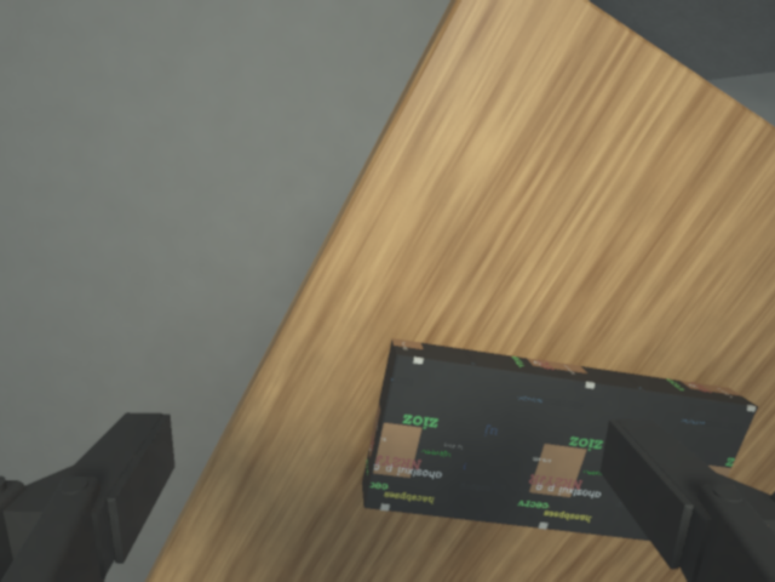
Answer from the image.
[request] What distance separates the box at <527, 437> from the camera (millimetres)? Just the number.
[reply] 265
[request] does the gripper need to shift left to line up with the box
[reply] no
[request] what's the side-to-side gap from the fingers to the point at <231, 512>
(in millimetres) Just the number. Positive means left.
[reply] 77
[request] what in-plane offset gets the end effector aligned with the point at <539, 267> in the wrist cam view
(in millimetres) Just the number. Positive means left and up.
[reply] -84, 9
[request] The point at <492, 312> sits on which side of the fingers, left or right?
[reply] right
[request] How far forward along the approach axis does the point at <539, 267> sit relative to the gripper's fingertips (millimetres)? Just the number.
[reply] 141
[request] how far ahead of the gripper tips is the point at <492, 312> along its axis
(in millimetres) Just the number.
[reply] 140
